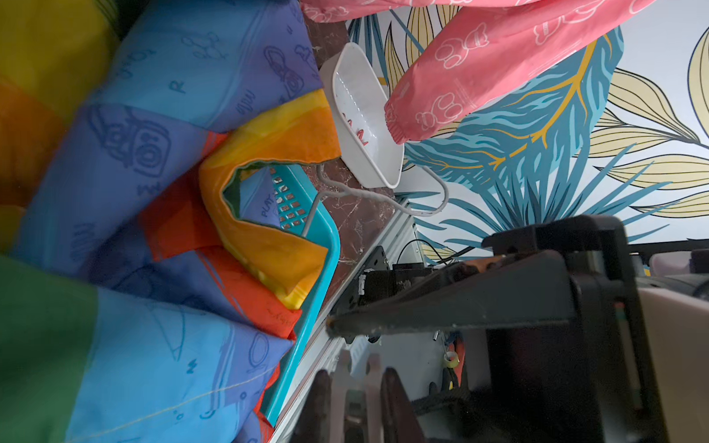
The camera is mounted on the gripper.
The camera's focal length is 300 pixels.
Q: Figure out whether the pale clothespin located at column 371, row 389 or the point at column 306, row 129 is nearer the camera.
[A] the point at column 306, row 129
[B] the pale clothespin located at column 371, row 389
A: [B] the pale clothespin located at column 371, row 389
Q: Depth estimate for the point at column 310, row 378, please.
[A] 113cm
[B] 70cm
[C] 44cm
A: [C] 44cm
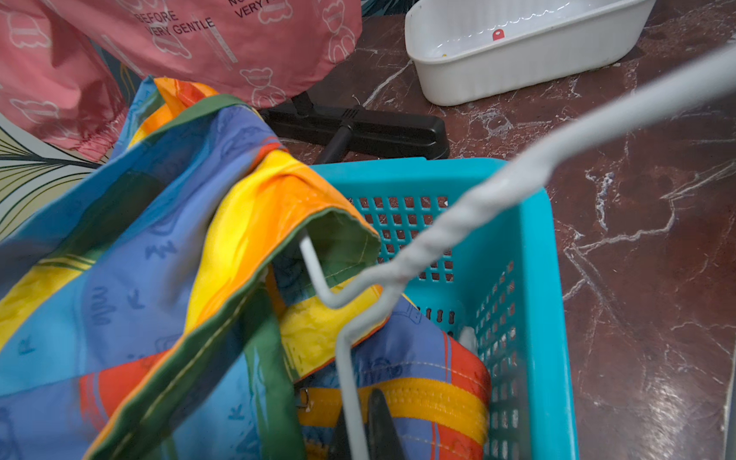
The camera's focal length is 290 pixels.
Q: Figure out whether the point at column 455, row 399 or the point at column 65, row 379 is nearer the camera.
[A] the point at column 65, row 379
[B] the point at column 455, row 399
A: [A] the point at column 65, row 379
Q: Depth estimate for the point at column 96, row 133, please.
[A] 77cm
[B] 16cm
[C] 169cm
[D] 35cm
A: [D] 35cm
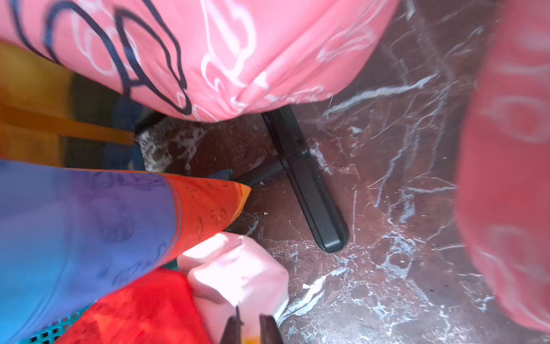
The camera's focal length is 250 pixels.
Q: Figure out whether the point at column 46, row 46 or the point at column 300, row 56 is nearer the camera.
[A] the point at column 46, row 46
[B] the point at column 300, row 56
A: [B] the point at column 300, row 56
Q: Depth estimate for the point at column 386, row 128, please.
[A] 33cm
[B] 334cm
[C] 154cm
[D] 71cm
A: [A] 33cm
